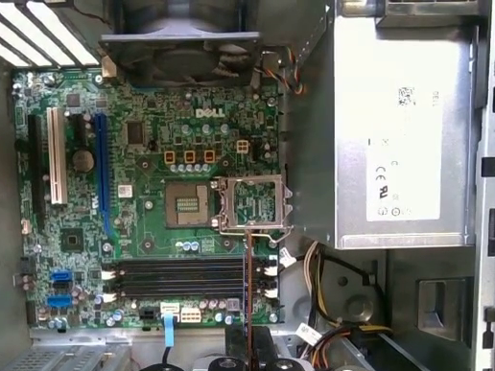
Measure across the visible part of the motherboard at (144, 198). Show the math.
True span ≈ 24.2 cm
Edge pixels: (21, 201), (282, 196)
Apparent span = sqrt((282 - 21)^2 + (201 - 196)^2) = 261 px
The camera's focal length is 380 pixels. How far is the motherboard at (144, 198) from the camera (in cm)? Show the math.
Distance = focal length * true span / apparent span = 380 * 24.2 / 261 = 35.2 cm
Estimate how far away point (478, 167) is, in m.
0.209
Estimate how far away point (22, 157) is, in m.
0.349
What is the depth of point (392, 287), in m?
0.359
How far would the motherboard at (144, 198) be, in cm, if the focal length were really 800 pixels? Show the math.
Distance = focal length * true span / apparent span = 800 * 24.2 / 261 = 74.2 cm
